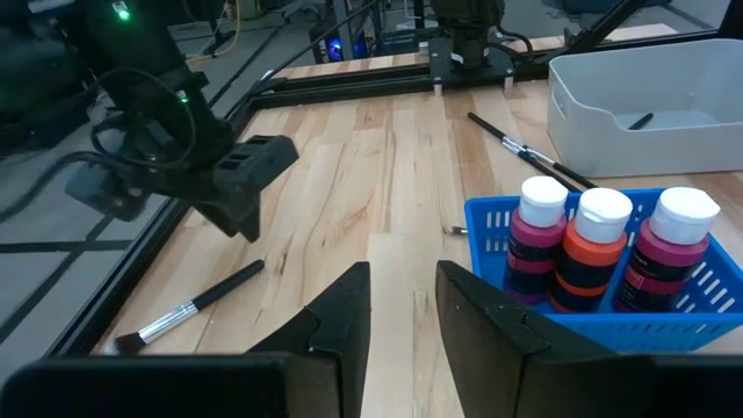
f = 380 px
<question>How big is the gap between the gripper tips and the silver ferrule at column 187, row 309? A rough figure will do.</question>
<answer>It measures 11 inches.</answer>
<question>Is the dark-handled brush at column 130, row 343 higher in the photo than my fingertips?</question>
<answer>No.</answer>
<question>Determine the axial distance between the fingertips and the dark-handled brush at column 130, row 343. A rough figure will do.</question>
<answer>Still 6 inches.</answer>
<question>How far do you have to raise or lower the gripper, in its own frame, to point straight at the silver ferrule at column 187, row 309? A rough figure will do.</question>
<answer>It's 5 inches down.</answer>
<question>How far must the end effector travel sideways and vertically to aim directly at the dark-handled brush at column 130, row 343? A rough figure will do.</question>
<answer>Correction is 8 inches left and 6 inches down.</answer>
